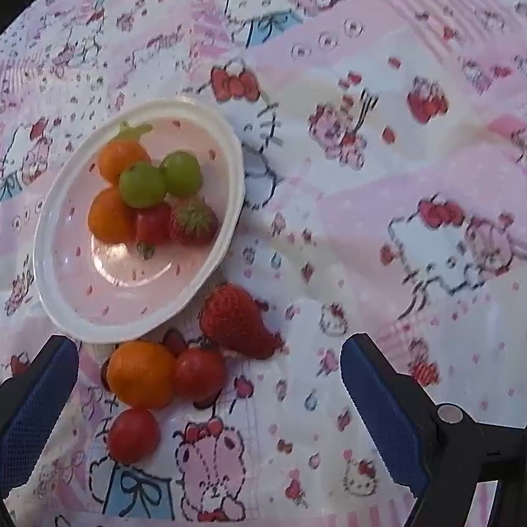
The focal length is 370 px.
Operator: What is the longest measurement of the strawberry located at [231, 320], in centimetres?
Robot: 4.8 cm.
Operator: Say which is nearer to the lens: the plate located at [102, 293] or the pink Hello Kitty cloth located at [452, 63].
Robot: The pink Hello Kitty cloth.
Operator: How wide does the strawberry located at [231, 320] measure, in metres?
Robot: 0.029 m.
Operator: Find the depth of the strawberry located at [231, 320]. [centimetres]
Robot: 19.0 cm.
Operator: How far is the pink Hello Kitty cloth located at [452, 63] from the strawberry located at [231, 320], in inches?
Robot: 8.1 in.
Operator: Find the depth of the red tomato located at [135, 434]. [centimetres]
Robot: 18.3 cm.
